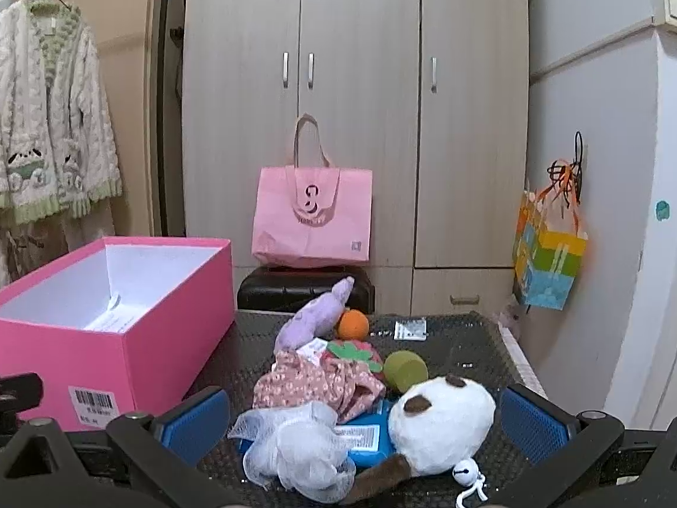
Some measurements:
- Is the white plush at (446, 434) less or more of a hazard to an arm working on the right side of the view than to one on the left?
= more
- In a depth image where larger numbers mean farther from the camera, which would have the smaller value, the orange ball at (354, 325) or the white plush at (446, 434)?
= the white plush
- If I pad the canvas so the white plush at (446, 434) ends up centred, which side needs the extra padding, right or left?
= right
